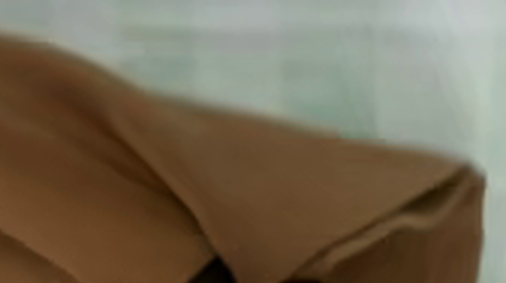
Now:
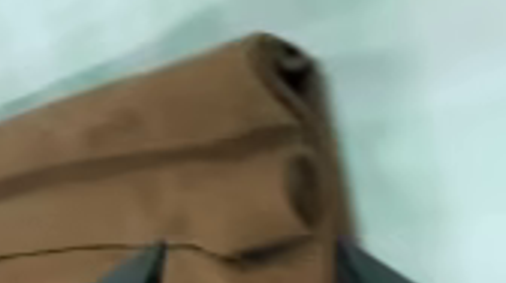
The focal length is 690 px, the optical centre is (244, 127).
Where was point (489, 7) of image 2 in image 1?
out of view
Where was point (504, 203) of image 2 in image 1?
out of view
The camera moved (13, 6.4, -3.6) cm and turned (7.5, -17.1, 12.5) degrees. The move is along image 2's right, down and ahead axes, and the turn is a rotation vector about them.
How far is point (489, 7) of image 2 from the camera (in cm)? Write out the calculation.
Same point in image 1: out of view, so can't triangulate
Depth ≈ 20.8 cm
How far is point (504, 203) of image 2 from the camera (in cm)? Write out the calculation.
Same point in image 1: out of view, so can't triangulate
Depth ≈ 22.2 cm
